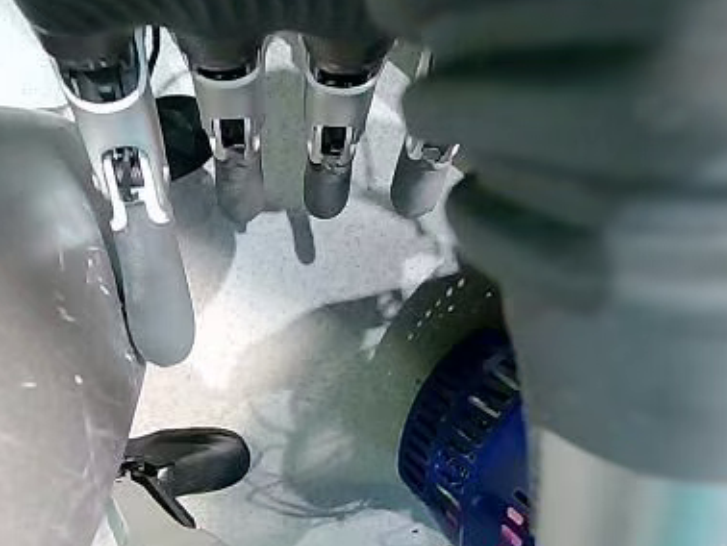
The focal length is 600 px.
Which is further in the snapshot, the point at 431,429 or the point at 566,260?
the point at 431,429

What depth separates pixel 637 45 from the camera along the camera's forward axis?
5.5 centimetres

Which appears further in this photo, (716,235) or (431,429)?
(431,429)

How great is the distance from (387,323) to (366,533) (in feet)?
0.883

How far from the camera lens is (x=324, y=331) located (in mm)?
649

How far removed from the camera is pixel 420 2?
0.066m

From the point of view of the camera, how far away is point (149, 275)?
12.6 centimetres

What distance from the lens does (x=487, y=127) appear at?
0.214ft

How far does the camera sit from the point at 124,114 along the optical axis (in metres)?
0.109

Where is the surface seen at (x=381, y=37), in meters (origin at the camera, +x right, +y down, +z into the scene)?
(0.002, -0.038, 0.106)

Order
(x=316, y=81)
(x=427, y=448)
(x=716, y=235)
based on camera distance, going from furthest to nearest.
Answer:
1. (x=427, y=448)
2. (x=316, y=81)
3. (x=716, y=235)

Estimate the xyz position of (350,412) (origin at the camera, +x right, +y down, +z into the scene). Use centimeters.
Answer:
(-1.4, 16.0, 67.7)

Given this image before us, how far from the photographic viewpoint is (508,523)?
1.627ft

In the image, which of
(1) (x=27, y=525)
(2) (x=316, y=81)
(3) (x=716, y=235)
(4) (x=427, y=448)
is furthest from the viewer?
(4) (x=427, y=448)

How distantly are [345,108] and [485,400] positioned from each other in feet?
1.554

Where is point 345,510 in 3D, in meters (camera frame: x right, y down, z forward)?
(-0.021, 0.287, 0.701)

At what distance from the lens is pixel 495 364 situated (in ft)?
2.007

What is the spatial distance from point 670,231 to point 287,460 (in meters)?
0.657

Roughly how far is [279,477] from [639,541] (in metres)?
0.644

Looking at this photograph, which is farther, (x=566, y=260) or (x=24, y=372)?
(x=24, y=372)

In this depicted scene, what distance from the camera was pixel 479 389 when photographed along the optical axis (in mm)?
596

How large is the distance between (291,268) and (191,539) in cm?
30.9

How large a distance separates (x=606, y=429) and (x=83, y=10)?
0.265 feet
